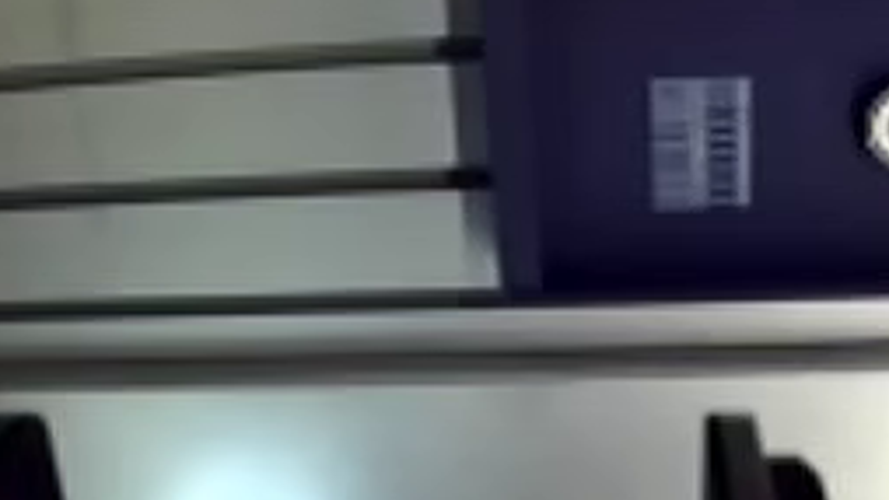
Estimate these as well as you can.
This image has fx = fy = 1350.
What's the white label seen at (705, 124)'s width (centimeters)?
Around 3.6 centimeters.
